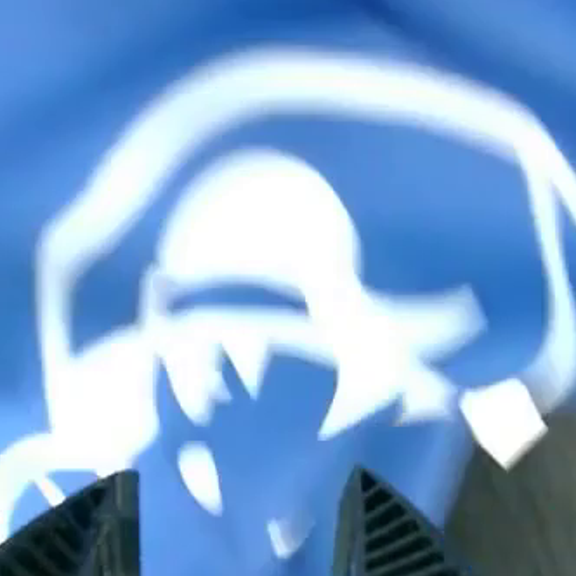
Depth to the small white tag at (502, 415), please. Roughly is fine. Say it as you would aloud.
Seventeen centimetres

